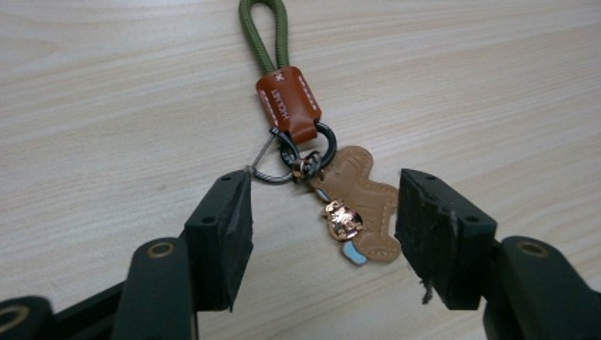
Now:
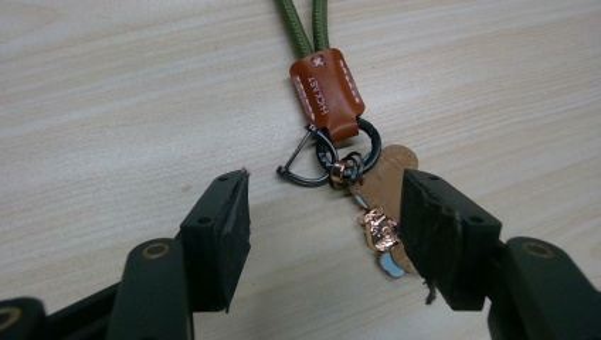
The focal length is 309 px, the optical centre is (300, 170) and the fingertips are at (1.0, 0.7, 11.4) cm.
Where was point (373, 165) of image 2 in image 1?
[330, 161]
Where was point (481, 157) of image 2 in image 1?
[433, 157]
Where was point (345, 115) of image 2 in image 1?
[304, 120]
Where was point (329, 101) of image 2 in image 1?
[289, 109]
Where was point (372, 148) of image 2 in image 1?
[328, 146]
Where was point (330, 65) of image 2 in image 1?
[290, 80]
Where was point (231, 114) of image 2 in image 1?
[204, 123]
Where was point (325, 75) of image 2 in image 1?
[286, 88]
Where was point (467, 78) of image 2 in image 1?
[414, 92]
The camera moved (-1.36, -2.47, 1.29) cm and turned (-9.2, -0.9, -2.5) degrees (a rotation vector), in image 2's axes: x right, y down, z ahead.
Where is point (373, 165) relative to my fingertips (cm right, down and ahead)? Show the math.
In image 1: (330, 161)
Lens distortion: small
Corrected for the turn = (330, 161) rotated by (9.2, 0.9, 2.5) degrees = (337, 112)
Disparity in y = 112 - 165 = -53 px
Pixels from centre = 112 - 170 = -58 px
Depth = (focal length * move down - pixels from centre * move ahead) / disparity = (309 * (-2.47) - (-58) * 1.29) / (-53) = (-763.23 - (-74.82)) / (-53) = -688.41 / (-53) = 13.0 cm
Right of the camera = (x - centre x) * depth / focal length = (373 - 300) * 13.0 / 309 = 3.1 cm
Down from the camera = (y - centre y) * depth / focal length = (165 - 170) * 13.0 / 309 = -0.2 cm
From the fingertips = (right, down, depth) - fingertips = (3.1, -0.2, 13.0) - (1.0, 0.7, 11.4) = (2.1, -0.9, 1.6) cm
Would the fingertips close on that exact spot? no
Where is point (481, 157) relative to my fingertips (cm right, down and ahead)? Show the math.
In image 1: (433, 157)
Lens distortion: small
Corrected for the turn = (433, 157) rotated by (9.2, 0.9, 2.5) degrees = (443, 112)
Disparity in y = 112 - 157 = -45 px
Pixels from centre = 112 - 170 = -58 px
Depth = (focal length * move down - pixels from centre * move ahead) / disparity = (309 * (-2.47) - (-58) * 1.29) / (-45) = (-763.23 - (-74.82)) / (-45) = -688.41 / (-45) = 15.3 cm
Right of the camera = (x - centre x) * depth / focal length = (481 - 300) * 15.3 / 309 = 9.0 cm
Down from the camera = (y - centre y) * depth / focal length = (157 - 170) * 15.3 / 309 = -0.6 cm
From the fingertips = (right, down, depth) - fingertips = (9.0, -0.6, 15.3) - (1.0, 0.7, 11.4) = (8.0, -1.3, 3.9) cm
Would the fingertips close on that exact spot? no
